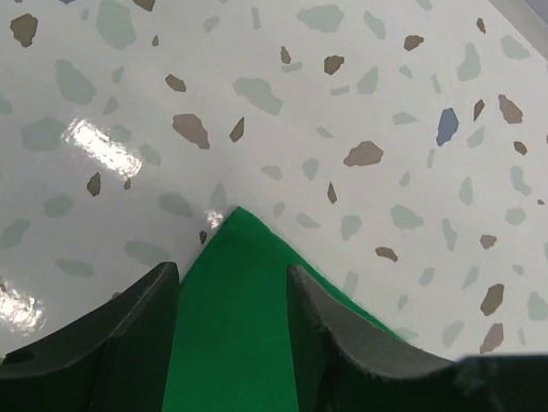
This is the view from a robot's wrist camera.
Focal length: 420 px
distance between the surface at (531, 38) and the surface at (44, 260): 11in.
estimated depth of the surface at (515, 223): 10in.
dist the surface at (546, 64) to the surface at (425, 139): 4in.
